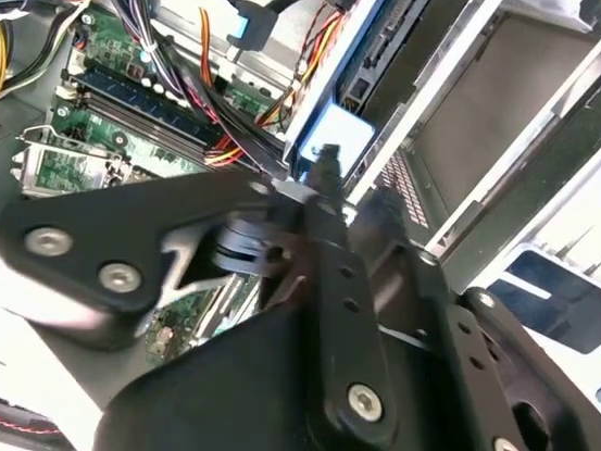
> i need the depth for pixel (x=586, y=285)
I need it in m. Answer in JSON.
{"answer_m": 0.401}
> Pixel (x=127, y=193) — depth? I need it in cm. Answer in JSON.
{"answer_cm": 8.8}
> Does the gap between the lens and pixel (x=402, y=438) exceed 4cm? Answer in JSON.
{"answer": true}
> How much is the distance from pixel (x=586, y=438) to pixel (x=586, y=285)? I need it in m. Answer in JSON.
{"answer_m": 0.393}
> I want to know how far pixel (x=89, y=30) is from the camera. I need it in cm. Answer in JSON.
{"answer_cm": 29.6}
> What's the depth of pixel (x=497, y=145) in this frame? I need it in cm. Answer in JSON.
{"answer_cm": 22.0}
